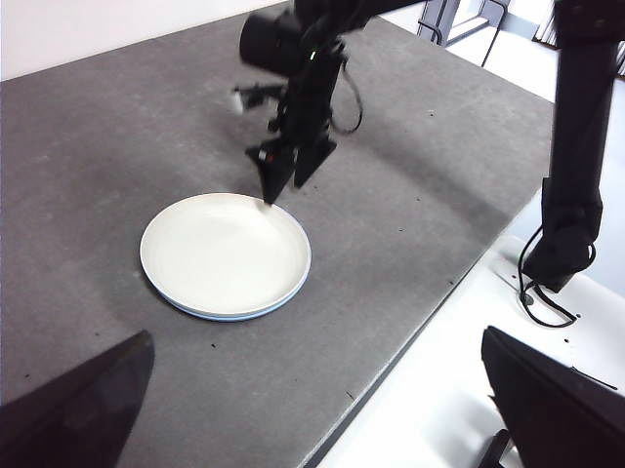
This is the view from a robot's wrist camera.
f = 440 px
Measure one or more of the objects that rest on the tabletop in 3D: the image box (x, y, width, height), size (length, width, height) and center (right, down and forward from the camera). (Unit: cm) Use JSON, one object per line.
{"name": "white plate", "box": [140, 193, 172, 128], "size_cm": [19.9, 19.1, 2.2], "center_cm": [-10.6, 2.4, 57.3]}

